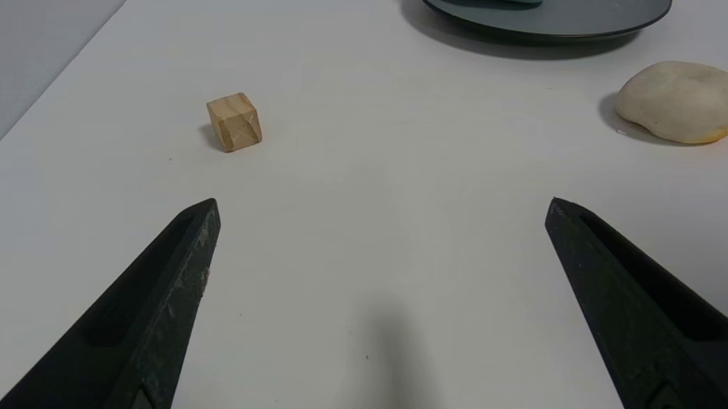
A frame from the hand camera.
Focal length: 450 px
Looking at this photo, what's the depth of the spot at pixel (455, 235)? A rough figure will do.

11 inches.

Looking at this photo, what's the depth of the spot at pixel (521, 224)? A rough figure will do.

11 inches.

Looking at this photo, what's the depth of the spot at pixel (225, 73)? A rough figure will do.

17 inches.

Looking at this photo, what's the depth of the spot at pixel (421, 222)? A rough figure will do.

11 inches.

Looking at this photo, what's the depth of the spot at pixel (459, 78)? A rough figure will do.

16 inches.

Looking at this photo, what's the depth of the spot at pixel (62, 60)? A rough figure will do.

17 inches.

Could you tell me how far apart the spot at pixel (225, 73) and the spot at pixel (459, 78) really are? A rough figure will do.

9 inches.

